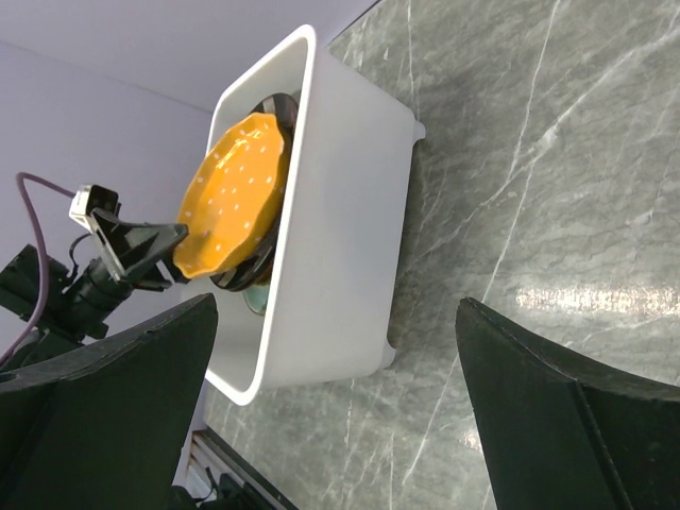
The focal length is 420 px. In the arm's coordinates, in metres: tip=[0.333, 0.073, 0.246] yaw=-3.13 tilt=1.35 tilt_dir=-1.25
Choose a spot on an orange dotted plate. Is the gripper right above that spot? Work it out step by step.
Orange dotted plate: at (230, 207)
Spot straight below the gripper: (623, 346)
Offset right in the image ≈ -0.303 m
Offset up in the image ≈ 0.167 m
Image right, in the arm's axes = (cos(yaw), sin(yaw)) = (cos(-3.13), sin(-3.13)) = (-1.000, -0.012)
Image up, in the arm's axes = (-sin(yaw), cos(yaw)) = (0.012, -1.000)
Move = offset right × image right + offset up × image up = -0.303 × (-1.000, -0.012) + 0.167 × (0.012, -1.000) = (0.305, -0.163) m
Target = tip + move = (0.333, 0.073) + (0.305, -0.163) = (0.638, -0.090) m
Distance to move = √(0.305² + (-0.163)²) = 0.346 m
Lined up (within 0.02 m)? 0.346 ≥ 0.02, so no
